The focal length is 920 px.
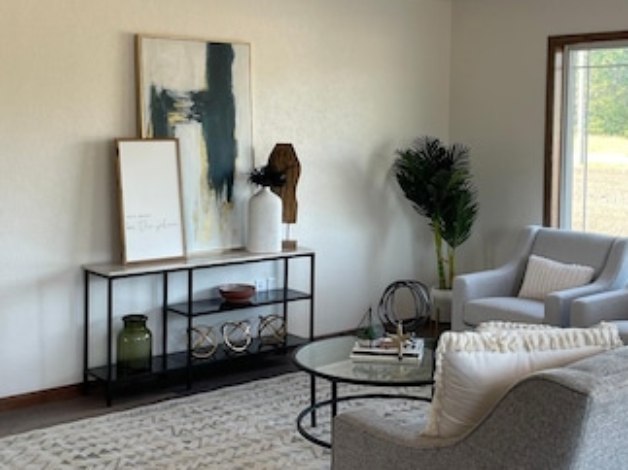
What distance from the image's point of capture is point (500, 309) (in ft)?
17.0

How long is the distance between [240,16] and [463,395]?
3.45 meters

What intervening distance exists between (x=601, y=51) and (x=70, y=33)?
324 centimetres

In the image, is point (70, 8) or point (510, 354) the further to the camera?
point (70, 8)

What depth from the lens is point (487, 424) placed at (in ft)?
7.70

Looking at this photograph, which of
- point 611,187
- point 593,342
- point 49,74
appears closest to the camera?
point 593,342

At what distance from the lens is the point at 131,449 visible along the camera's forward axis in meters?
4.14

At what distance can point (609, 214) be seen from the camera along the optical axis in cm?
581

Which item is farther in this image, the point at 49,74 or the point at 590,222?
the point at 590,222

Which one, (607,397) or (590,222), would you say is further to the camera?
(590,222)

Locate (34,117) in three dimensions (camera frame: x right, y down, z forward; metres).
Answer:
(-1.42, -0.60, 4.64)

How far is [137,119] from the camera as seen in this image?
16.4 ft

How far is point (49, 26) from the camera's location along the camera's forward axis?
465cm

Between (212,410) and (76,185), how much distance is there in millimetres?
1365

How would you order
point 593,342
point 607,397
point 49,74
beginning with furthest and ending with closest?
point 49,74, point 593,342, point 607,397

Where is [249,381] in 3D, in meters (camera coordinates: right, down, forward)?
(-0.35, 0.81, 5.18)

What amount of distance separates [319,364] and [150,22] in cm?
218

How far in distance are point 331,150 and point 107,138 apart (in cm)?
157

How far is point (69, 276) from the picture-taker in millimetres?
4868

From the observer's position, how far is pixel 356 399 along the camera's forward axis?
467 centimetres

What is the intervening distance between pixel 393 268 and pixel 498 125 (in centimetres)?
123

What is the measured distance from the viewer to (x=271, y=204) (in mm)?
5306

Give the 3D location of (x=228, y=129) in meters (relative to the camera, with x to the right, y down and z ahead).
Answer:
(-0.50, -0.62, 5.34)
